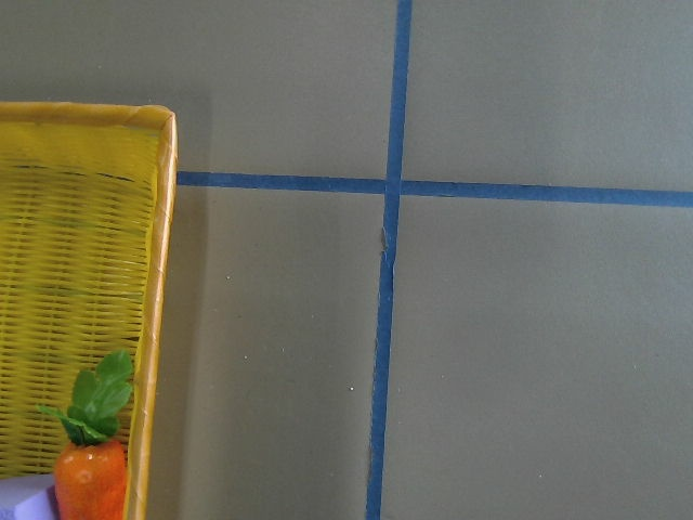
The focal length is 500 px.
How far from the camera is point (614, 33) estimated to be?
335mm

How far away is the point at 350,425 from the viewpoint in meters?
0.347

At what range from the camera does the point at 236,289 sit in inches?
13.97

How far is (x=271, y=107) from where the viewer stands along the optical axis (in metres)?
0.357

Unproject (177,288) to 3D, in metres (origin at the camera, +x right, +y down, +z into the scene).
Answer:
(-0.122, 0.022, 0.358)

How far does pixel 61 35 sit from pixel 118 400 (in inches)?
10.73

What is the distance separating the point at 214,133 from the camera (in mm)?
360

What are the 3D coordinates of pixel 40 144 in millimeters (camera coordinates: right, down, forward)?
(-206, -76, 335)

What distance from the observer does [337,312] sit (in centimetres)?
34.9

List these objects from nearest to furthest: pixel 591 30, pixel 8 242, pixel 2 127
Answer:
pixel 2 127 < pixel 591 30 < pixel 8 242

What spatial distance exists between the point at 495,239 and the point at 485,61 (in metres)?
0.123

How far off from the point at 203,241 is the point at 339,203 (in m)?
0.101

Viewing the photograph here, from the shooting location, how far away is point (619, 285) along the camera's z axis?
13.08 inches

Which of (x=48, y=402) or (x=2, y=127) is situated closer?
(x=2, y=127)

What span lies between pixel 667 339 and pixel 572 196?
0.112 meters

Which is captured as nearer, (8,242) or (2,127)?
(2,127)

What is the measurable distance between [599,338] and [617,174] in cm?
11.0

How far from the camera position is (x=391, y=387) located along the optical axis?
34.5 centimetres

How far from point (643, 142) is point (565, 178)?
5.5 cm

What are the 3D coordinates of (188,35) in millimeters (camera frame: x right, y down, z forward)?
(-116, -163, 364)

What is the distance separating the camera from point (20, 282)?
1.179 feet

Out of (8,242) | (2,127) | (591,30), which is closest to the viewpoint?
(2,127)
